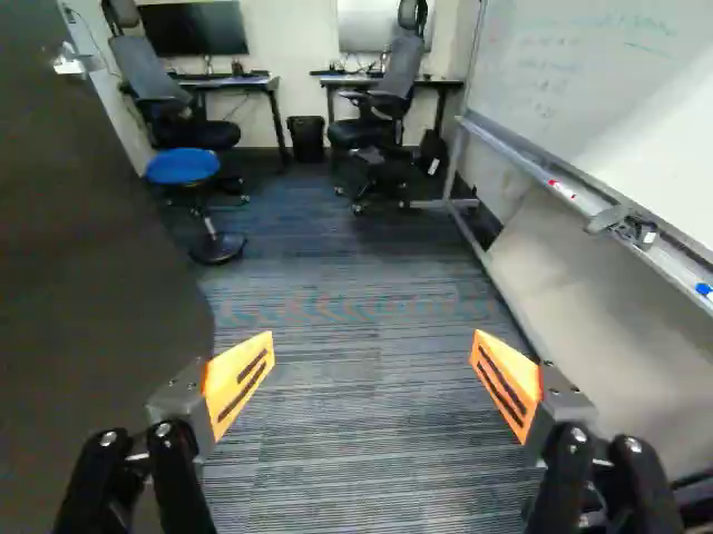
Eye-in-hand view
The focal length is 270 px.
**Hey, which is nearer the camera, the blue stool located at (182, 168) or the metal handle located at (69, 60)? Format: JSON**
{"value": "metal handle"}

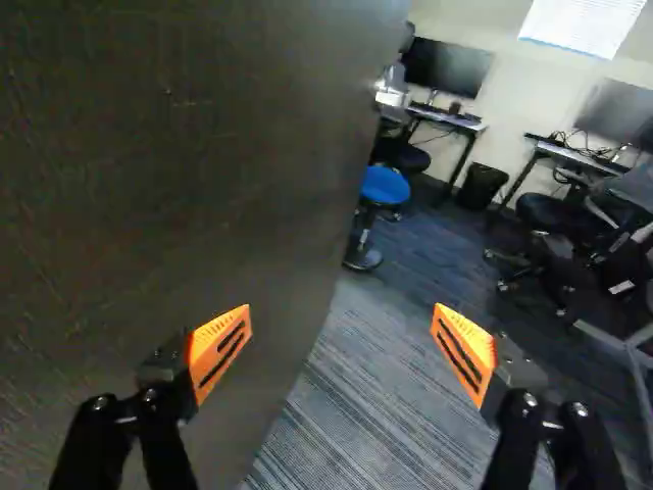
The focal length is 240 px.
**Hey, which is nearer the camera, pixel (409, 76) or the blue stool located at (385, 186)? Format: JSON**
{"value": "blue stool located at (385, 186)"}

